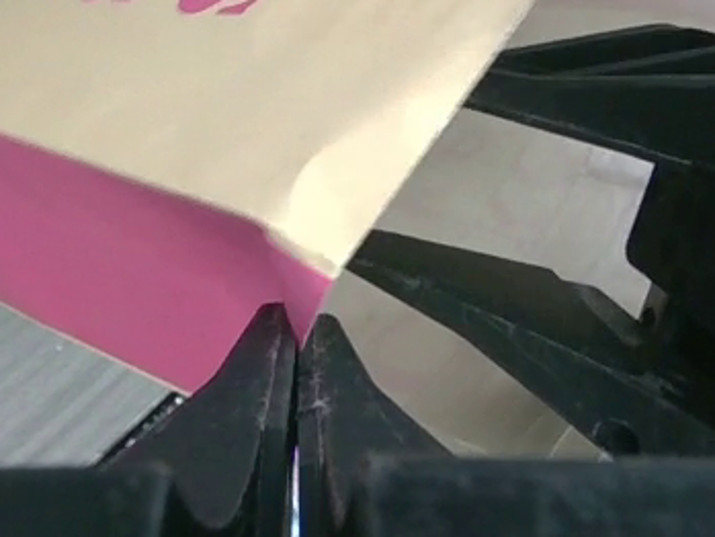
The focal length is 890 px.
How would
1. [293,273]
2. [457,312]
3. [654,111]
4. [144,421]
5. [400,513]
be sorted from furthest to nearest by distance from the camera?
[144,421] > [457,312] > [654,111] > [293,273] > [400,513]

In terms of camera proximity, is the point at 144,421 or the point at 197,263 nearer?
the point at 197,263

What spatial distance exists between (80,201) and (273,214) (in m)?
0.05

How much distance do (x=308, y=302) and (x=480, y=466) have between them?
0.09 metres

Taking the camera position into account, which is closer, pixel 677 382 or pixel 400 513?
pixel 400 513

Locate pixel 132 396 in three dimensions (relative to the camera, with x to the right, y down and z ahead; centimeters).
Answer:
(-10.9, 6.1, 42.6)

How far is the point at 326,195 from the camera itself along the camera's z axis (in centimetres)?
12.3

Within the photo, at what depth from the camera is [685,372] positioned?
7.38 inches

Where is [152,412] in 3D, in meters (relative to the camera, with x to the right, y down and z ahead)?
(-0.102, 0.071, 0.437)

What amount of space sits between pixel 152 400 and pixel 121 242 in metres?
0.29

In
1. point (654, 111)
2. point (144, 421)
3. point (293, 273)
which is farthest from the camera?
point (144, 421)

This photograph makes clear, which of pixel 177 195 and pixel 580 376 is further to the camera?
pixel 580 376

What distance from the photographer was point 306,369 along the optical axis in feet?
0.38

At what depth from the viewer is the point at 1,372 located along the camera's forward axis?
0.38 m

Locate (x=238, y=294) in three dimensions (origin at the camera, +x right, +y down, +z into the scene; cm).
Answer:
(-1.9, 0.4, 14.1)

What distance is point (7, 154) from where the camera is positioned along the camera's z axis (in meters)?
0.16

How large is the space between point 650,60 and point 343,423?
0.14 m

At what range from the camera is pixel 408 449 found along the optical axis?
0.09 metres

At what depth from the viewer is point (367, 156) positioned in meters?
0.13

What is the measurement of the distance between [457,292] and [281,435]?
4.11 inches

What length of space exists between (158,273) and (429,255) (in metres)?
0.07

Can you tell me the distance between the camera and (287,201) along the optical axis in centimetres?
12.1

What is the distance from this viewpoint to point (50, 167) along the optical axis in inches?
6.06
